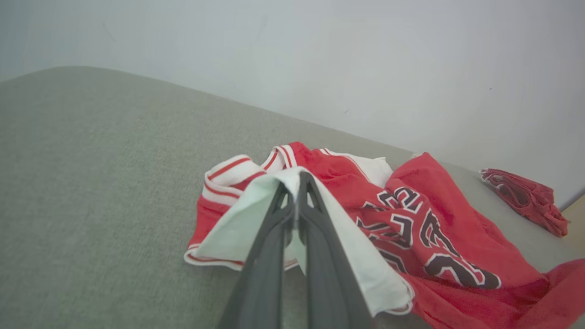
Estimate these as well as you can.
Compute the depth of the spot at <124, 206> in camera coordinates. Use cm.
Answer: 17.3 cm.
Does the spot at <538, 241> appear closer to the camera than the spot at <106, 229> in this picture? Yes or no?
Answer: No.
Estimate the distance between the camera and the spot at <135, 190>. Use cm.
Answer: 18.6 cm.
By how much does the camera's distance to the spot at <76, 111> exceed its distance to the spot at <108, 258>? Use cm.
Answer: 9.8 cm.
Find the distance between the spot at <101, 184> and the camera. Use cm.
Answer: 18.0 cm.
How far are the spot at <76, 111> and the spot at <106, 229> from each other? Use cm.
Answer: 18.0 cm.
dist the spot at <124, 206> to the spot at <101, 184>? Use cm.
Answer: 3.2 cm.
